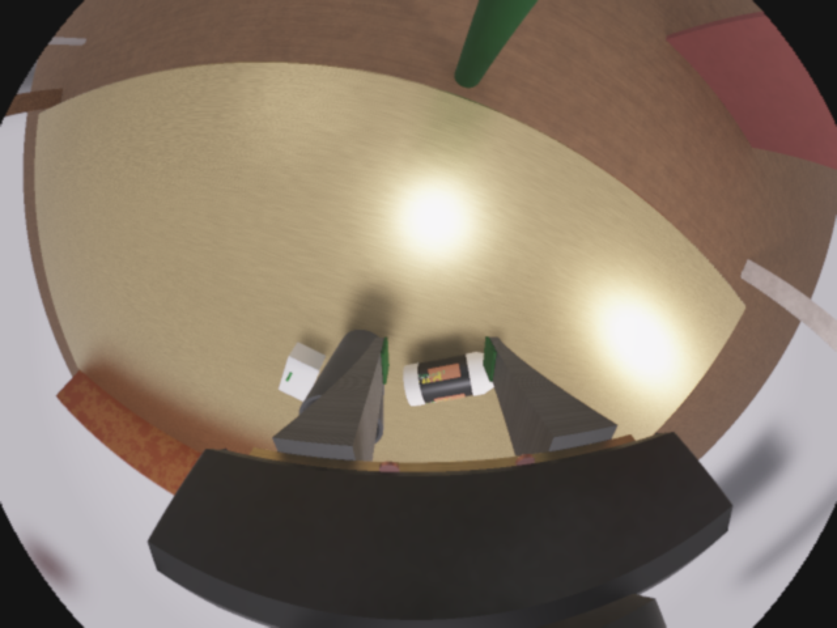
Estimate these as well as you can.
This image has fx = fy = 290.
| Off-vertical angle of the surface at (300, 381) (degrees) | 90 |
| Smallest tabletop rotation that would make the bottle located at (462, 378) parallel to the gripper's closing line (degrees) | 14 |
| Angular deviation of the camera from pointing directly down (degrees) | 29 |
